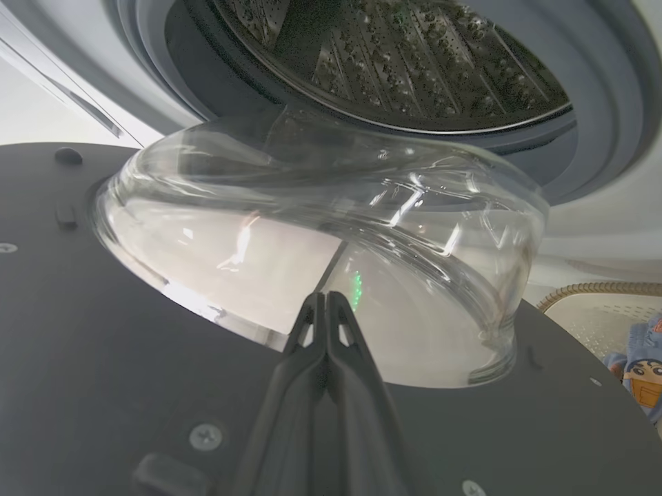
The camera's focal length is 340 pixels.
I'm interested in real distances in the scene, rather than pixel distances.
> Could you work out the distance between pixel (603, 335) and pixel (659, 296)?
9 cm
> is pixel (656, 96) nearer to camera compared to pixel (628, 339)
(Y/N)
Y
> Say which is more distant from the camera: pixel (603, 335) or pixel (623, 111).
pixel (603, 335)
